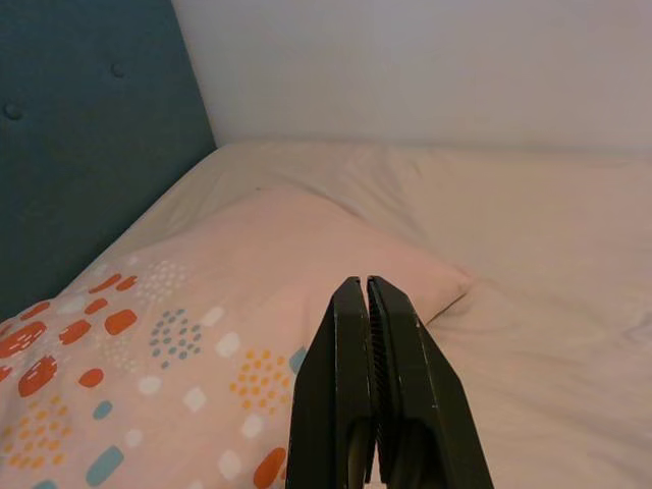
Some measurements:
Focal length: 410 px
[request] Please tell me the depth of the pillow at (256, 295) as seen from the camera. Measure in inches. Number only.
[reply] 16.7
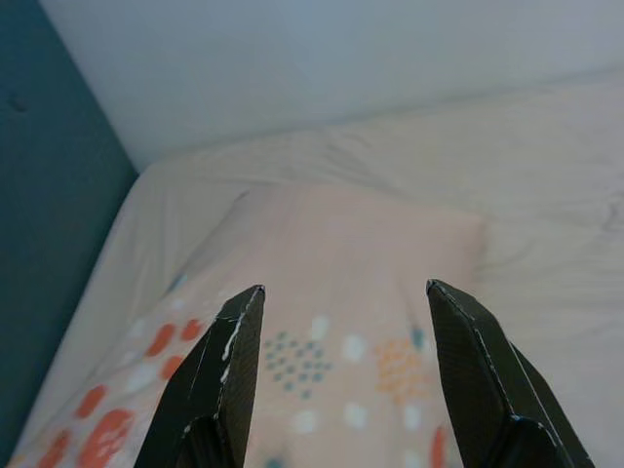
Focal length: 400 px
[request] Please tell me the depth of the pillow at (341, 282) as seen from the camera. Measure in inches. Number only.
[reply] 15.3
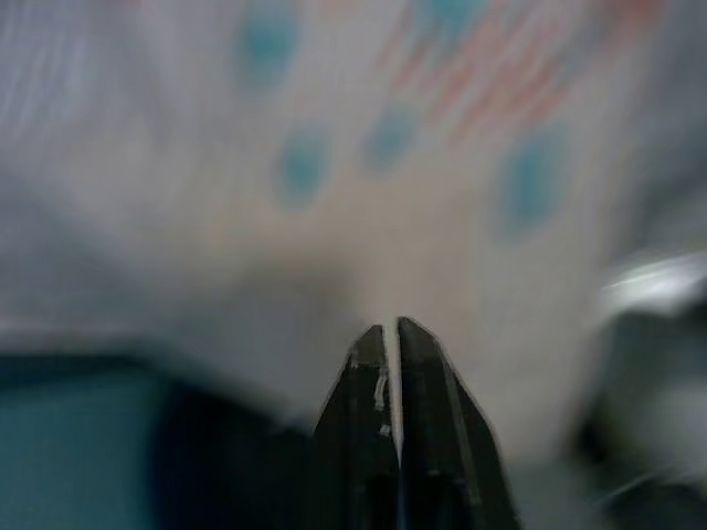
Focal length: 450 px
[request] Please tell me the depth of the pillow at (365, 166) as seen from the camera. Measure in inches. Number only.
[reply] 6.5
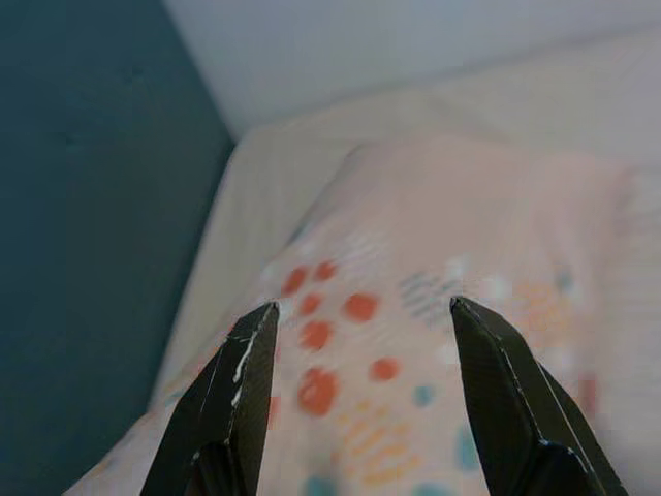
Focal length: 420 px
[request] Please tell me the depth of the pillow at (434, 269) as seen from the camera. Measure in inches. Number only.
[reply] 14.3
